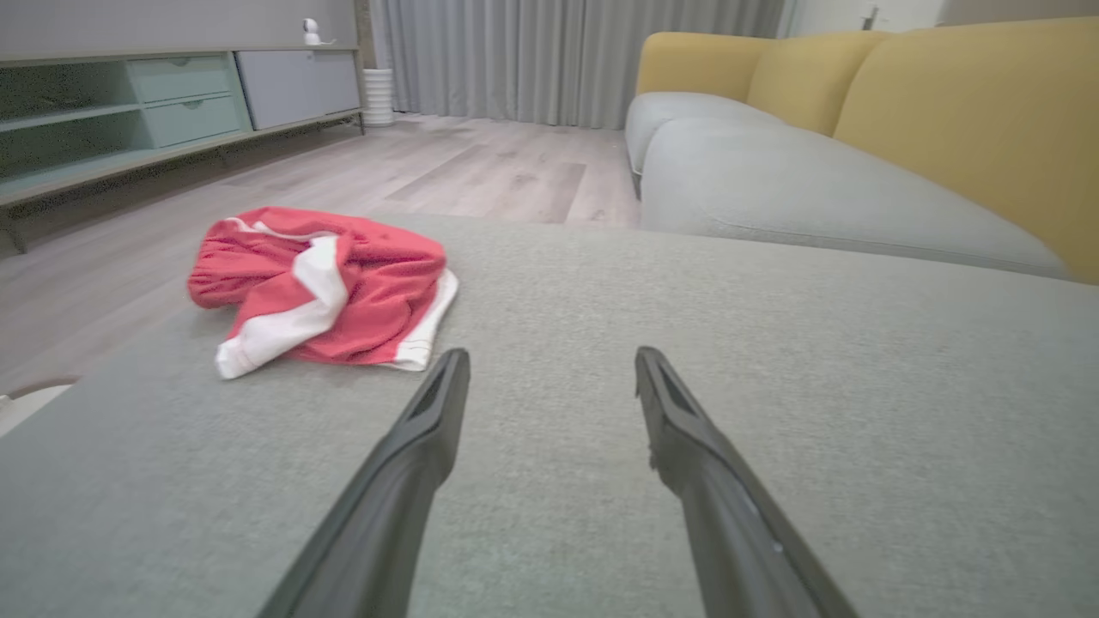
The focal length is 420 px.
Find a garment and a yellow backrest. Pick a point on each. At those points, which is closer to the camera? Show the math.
Garment: pixel (341, 284), depth ≈ 22.1 cm
Yellow backrest: pixel (971, 108), depth ≈ 82.6 cm
Compare the depths: 22.1 < 82.6
Closer to the camera: garment
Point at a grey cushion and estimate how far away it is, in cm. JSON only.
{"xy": [768, 183], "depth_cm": 68.0}
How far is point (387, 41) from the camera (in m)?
3.34
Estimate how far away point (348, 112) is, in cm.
248.9
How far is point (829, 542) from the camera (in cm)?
15.4
